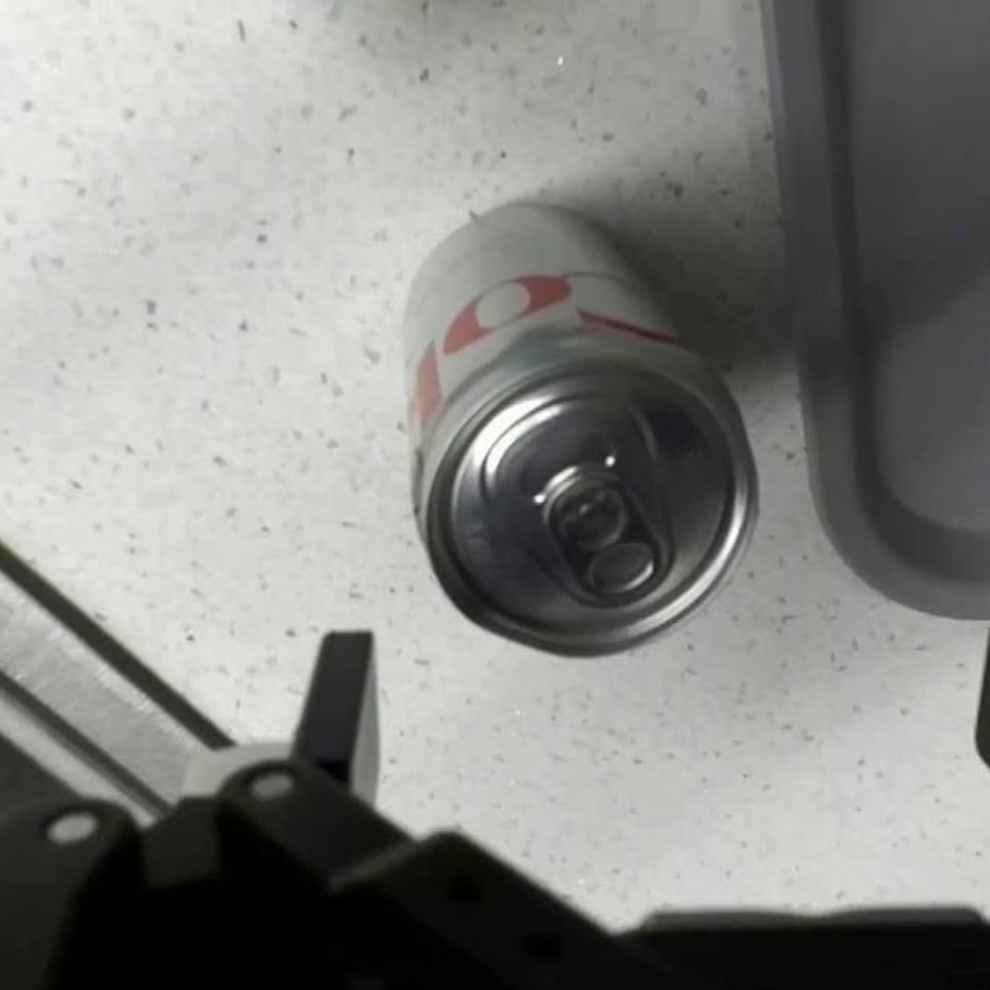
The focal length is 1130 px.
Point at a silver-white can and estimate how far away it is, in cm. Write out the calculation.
Position in the image: (575, 446)
Endpoints: (423, 540), (681, 337)
Size in pixels = √((681 − 423)² + (540 − 337)²) = 328 px
Actual size ≈ 5.0 cm
Distance from the camera = focal length × actual size / size in pixels = 1130 × 5.0 / 328 = 17.2 cm
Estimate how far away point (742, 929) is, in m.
0.098
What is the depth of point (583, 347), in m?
0.166
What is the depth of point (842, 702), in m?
0.331
